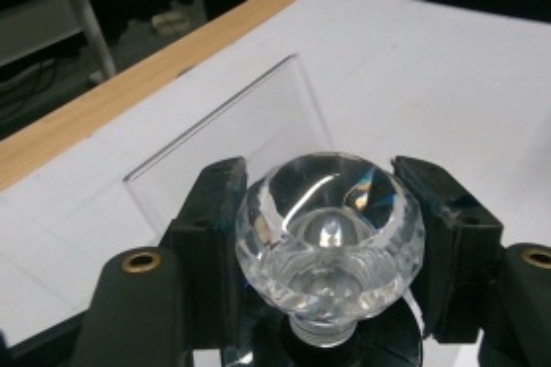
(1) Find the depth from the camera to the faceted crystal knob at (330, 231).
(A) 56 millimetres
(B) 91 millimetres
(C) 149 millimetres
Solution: B
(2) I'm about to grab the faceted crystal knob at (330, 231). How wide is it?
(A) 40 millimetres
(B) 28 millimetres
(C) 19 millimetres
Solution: A
